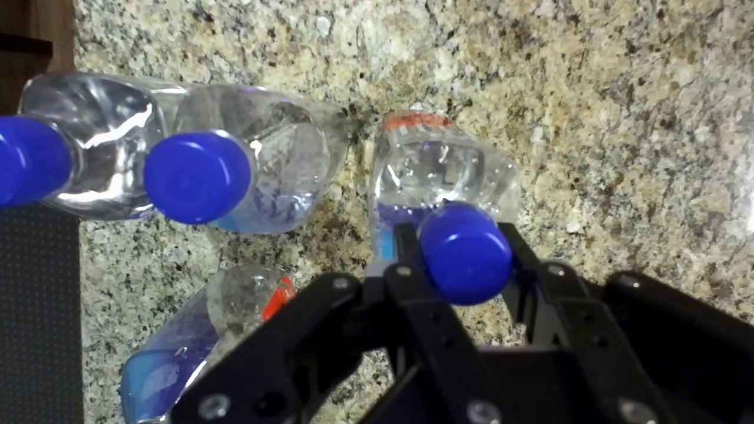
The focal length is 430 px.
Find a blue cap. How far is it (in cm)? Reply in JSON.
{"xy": [197, 168], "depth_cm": 13.5}
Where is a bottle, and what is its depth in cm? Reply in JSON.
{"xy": [239, 172], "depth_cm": 14.5}
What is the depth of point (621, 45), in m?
0.290
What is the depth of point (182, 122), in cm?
17.7
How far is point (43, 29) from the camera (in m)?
1.110
